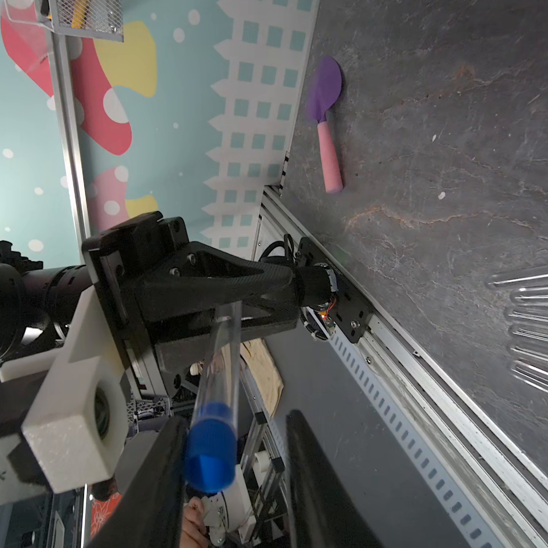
how much distance between gripper fingers and the tube near [210, 453]
(A) 1.0 inches
(B) 0.6 inches
(C) 3.6 inches
(D) 1.9 inches
(B) 0.6 inches
